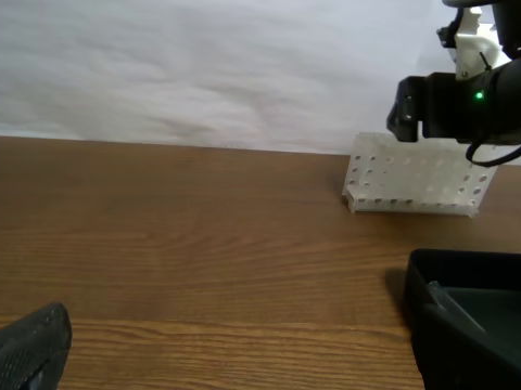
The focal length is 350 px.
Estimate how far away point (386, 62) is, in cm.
56.1
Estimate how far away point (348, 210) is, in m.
0.479
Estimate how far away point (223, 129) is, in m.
0.619
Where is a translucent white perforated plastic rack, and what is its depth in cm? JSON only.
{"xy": [409, 178], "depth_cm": 45.7}
